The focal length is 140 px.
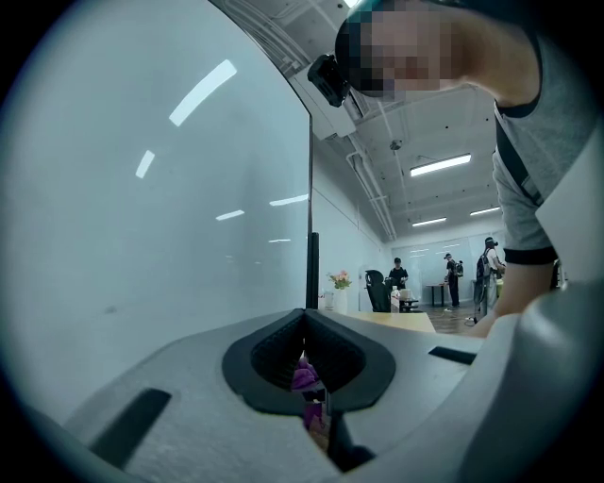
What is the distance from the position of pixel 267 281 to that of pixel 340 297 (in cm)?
93.2

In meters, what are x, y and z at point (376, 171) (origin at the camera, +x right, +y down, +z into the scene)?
(1.917, -1.728, 3.261)

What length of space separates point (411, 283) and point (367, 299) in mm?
2886

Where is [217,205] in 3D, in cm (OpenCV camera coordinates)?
(-10.5, -4.1, 16.0)

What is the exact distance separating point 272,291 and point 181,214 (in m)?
0.169

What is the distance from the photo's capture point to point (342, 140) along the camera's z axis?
1986 millimetres

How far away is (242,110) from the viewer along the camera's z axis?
19.9cm

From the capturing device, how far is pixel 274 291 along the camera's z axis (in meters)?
0.227

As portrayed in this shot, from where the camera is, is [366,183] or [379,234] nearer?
[366,183]

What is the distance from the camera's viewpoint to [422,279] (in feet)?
13.079

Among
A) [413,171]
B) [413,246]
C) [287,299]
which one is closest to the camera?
[287,299]

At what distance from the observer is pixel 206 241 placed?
0.143 m

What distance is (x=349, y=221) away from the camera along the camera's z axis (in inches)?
101.14

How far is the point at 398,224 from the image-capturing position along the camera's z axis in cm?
482.4

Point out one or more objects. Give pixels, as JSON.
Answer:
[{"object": "whiteboard", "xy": [142, 235]}]

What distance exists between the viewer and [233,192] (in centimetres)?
18.2

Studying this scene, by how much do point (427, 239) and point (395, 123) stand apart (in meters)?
4.071

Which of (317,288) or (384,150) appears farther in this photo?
(384,150)
